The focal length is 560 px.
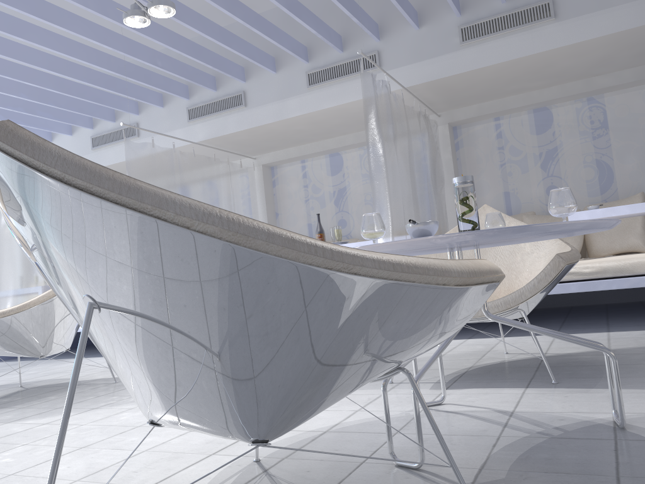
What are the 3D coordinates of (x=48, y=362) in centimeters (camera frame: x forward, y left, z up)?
(505, 248, -109)

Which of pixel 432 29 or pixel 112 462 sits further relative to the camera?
pixel 432 29

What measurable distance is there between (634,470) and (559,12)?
388 centimetres

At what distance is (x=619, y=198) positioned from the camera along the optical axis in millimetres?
5031

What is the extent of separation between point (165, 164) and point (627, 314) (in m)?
4.01

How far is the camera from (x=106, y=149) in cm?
626

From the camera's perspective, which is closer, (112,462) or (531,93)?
(112,462)

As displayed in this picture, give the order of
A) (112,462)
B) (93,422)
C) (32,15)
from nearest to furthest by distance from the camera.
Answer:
(112,462), (93,422), (32,15)

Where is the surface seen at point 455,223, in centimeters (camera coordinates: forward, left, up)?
(549, -131, 18)

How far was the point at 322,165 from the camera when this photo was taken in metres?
6.38

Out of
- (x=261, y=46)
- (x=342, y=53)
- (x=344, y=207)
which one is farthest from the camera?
(x=344, y=207)

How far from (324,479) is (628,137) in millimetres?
4837

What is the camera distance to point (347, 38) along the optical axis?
16.2ft

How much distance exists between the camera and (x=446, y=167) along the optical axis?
18.2 ft

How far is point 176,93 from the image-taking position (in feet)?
18.3

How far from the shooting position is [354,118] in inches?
215

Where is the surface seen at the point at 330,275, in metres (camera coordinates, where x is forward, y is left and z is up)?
(0.75, -0.01, -0.04)

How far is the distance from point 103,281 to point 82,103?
5.63 m

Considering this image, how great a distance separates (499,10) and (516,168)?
161 cm

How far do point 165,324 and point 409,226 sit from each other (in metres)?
0.70

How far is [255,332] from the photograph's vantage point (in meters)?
0.80

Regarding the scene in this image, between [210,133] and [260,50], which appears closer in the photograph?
[260,50]

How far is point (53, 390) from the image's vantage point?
3235mm
